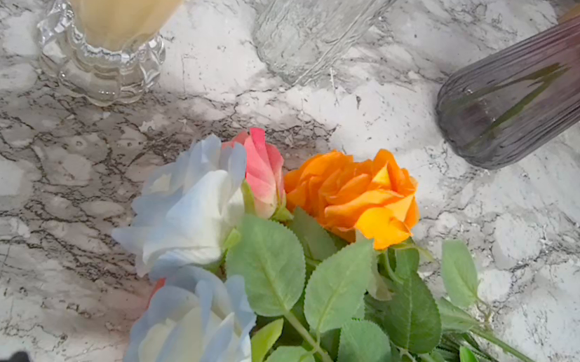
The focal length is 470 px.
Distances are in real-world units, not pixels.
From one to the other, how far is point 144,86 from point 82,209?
0.307 feet

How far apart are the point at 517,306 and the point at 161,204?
37.7cm

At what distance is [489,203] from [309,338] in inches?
12.21

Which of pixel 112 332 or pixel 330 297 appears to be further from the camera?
pixel 112 332

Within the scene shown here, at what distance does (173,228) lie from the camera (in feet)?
0.65

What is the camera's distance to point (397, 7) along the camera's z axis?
1.708 feet

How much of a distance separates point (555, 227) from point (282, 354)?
39.8 cm

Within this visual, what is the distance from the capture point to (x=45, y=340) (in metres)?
0.26

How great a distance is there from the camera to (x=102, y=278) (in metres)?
0.29

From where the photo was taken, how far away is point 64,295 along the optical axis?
27.4 cm

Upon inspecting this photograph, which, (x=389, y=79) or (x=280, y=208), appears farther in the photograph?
(x=389, y=79)

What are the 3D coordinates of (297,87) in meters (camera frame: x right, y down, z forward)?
(0.006, -0.077, 0.409)

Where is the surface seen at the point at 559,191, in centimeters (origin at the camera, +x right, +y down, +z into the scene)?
(29.3, 0.7, 55.2)

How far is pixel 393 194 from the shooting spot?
0.977ft

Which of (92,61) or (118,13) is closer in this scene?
(118,13)

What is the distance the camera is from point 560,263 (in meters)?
0.51

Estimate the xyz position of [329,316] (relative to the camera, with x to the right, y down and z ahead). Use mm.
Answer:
(19, 62, 250)

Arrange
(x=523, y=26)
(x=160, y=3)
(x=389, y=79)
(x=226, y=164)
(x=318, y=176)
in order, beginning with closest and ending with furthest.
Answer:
(x=226, y=164) < (x=160, y=3) < (x=318, y=176) < (x=389, y=79) < (x=523, y=26)

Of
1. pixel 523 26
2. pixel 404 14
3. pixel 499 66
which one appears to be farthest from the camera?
pixel 523 26

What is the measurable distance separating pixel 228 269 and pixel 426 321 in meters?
0.15

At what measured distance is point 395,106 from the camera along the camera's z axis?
1.527 feet

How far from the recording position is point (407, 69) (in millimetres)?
494

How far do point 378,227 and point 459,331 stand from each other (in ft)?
0.43
